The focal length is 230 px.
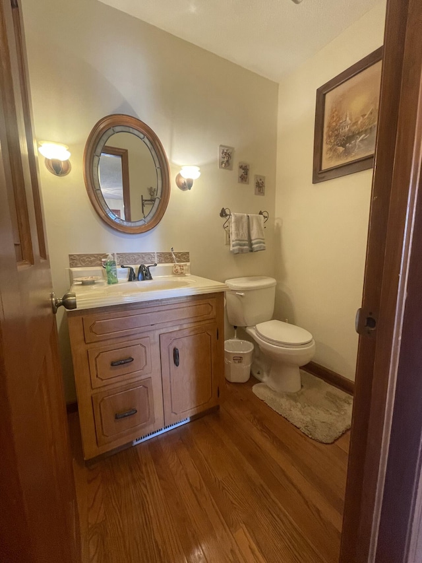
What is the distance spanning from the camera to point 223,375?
1.47 metres

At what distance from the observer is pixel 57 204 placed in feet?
4.44

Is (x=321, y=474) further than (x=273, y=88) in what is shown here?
No

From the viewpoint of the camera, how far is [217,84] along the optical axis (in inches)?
69.2

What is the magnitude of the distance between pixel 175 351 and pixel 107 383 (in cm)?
36

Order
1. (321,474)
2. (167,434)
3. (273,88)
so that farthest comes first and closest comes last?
(273,88), (167,434), (321,474)

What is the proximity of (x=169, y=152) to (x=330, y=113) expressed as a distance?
1.21 m

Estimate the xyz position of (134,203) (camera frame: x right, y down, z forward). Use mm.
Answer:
(-528, -535, 1564)

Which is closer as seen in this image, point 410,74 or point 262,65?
point 410,74

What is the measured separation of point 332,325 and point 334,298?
0.71 feet

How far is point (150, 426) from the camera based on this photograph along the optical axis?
1.25 metres

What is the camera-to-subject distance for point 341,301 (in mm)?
1733

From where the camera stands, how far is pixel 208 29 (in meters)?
1.53

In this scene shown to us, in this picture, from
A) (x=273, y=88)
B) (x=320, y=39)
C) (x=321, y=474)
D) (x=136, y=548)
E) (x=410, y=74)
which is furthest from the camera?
(x=273, y=88)

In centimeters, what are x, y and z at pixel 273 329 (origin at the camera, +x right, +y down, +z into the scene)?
(48, 37, 174)

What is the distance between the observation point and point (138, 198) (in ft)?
5.17

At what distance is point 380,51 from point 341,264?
131cm

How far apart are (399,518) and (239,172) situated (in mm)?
2061

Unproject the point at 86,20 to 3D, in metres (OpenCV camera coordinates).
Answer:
(-0.72, -1.51, 1.31)

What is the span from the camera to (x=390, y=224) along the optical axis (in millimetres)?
441

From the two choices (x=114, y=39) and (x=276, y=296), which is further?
(x=276, y=296)

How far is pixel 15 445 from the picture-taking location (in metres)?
0.22

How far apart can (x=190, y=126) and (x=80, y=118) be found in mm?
730
